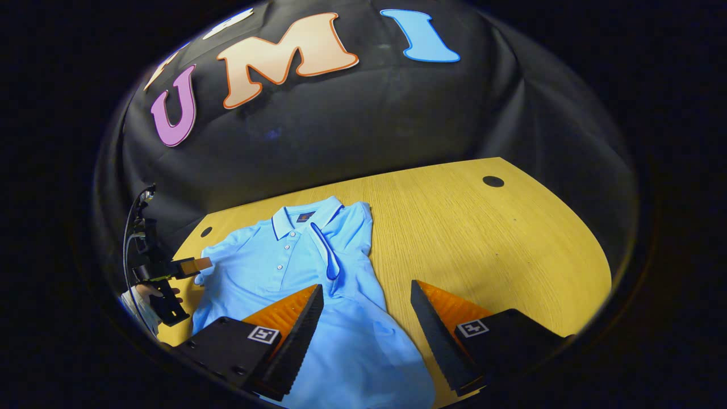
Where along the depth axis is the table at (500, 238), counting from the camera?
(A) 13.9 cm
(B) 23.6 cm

(B) 23.6 cm

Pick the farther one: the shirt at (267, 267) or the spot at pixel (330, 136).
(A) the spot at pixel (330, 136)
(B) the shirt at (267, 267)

(A) the spot at pixel (330, 136)

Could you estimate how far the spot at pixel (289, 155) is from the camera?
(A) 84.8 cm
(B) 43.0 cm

(B) 43.0 cm

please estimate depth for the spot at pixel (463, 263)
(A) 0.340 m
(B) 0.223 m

(B) 0.223 m

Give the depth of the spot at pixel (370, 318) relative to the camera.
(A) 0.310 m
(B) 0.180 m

(B) 0.180 m

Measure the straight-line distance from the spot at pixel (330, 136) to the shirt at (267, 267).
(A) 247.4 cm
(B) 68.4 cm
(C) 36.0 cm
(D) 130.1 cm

(C) 36.0 cm

